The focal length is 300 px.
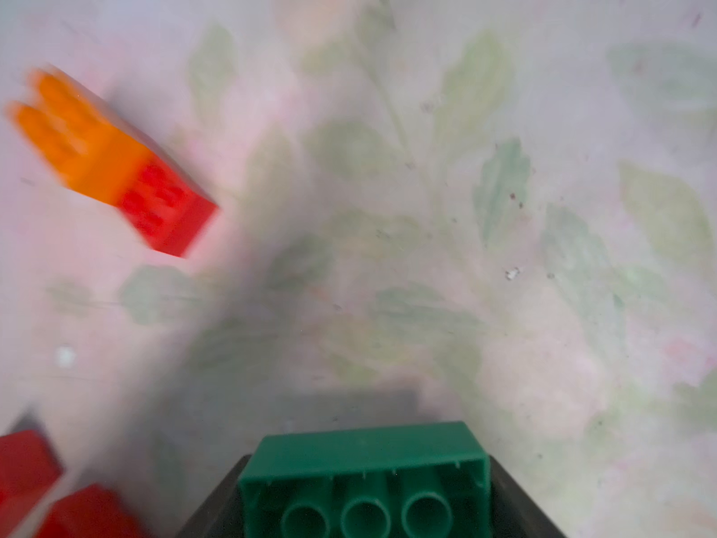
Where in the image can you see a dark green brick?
(364, 484)

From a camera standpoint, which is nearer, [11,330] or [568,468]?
[568,468]

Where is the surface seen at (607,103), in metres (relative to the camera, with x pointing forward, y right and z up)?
(0.115, 0.094, 0.058)

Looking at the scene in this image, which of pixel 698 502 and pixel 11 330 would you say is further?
pixel 11 330

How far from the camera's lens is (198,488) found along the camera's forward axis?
131 mm

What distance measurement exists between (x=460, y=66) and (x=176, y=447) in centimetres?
20.0

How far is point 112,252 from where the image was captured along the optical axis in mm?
159

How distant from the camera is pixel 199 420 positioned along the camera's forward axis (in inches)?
5.31

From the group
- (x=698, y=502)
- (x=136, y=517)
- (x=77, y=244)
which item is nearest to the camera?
(x=698, y=502)

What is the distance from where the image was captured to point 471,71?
0.421 feet

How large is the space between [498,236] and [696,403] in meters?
0.08

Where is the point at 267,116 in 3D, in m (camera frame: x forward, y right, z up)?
(0.148, -0.043, 0.066)

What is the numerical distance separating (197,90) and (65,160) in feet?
0.22

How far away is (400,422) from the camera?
115mm

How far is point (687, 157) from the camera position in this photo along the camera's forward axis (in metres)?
0.11

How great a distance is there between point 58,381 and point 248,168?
0.14m

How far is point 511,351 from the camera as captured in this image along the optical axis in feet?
0.36

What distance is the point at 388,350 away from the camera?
0.395 ft
